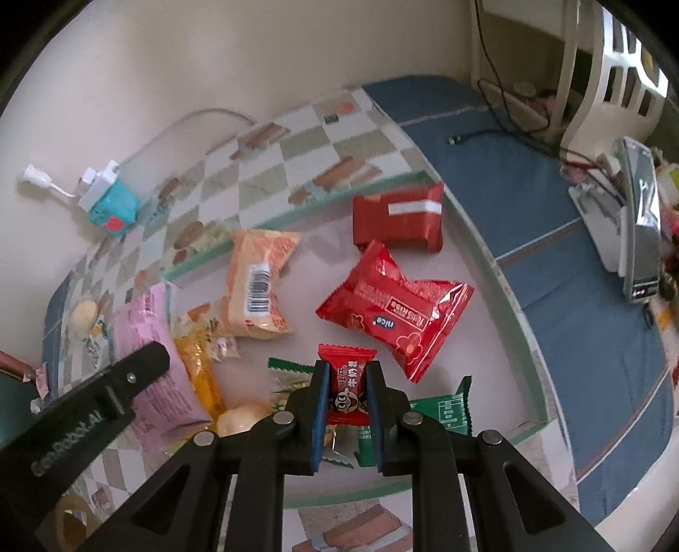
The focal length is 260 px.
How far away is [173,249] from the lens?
282 millimetres

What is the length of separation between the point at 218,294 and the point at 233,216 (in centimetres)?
10.0

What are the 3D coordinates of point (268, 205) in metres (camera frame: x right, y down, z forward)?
(-0.083, -0.103, 0.264)

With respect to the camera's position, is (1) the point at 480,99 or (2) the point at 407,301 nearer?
(2) the point at 407,301

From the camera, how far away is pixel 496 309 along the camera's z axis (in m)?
0.169

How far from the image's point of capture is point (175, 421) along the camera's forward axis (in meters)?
0.102

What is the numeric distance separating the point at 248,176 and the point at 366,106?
199 mm

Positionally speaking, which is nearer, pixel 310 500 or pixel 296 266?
pixel 310 500

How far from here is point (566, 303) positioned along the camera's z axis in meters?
0.162

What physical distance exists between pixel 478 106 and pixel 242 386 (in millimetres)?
464

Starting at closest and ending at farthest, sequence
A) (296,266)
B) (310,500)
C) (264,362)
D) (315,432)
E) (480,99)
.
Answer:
1. (315,432)
2. (310,500)
3. (264,362)
4. (296,266)
5. (480,99)

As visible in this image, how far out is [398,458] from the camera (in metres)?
0.063

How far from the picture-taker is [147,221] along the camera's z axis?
0.333 meters

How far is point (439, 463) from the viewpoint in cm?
5.5

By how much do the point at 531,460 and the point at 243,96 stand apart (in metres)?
0.571

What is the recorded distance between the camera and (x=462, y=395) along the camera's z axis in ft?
0.455

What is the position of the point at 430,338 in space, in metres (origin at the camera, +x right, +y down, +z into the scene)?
(0.052, 0.024, 0.152)

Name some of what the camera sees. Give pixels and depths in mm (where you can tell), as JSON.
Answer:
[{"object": "orange packet", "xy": [257, 289], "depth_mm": 178}, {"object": "stand", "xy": [598, 225]}, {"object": "dark red box", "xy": [397, 223], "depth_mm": 183}, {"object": "yellow packet", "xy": [197, 374], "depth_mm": 164}, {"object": "red bag", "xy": [395, 306], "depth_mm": 152}, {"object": "pink packet", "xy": [149, 340], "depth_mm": 112}]
